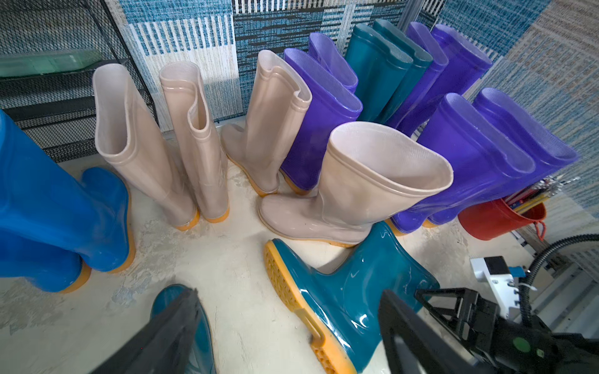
With one ping from a sonar on the camera, would it pick up the echo off the purple boot @ (335, 107) after the one off the paper-stuffed beige boot @ (256, 146)?
No
If you read the image row by row starting at the bottom edge, which of the purple boot @ (335, 107) or the orange-yellow sole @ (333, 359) comes up first?
The orange-yellow sole
If a scanner read this picture from top to bottom, which of the orange-yellow sole or the paper-stuffed beige boot @ (256, 146) would get scanned first?
The paper-stuffed beige boot
